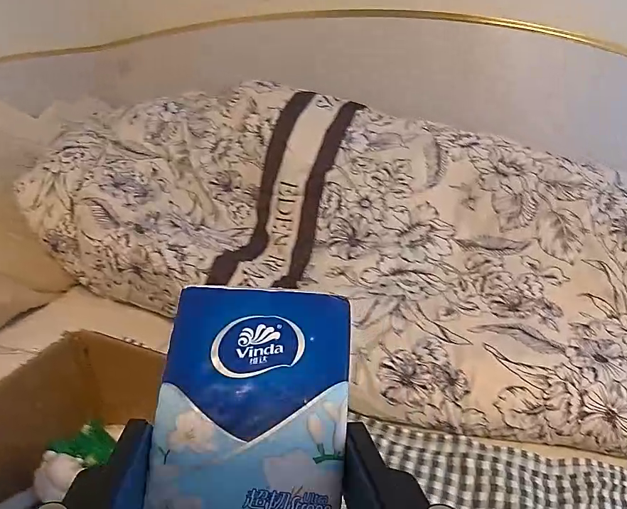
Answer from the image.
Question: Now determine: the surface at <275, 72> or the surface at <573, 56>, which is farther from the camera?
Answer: the surface at <275, 72>

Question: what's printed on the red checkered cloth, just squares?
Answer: it's black and white, just checks

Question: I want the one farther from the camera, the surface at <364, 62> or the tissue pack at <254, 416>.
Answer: the surface at <364, 62>

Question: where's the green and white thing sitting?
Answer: in the open box on the left

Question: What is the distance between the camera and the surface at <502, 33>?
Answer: around 0.988 m

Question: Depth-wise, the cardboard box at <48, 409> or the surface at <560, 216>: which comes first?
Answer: the cardboard box at <48, 409>

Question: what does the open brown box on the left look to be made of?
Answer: It looks like cardboard.

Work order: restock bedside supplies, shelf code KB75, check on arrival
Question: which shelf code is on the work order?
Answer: KB75

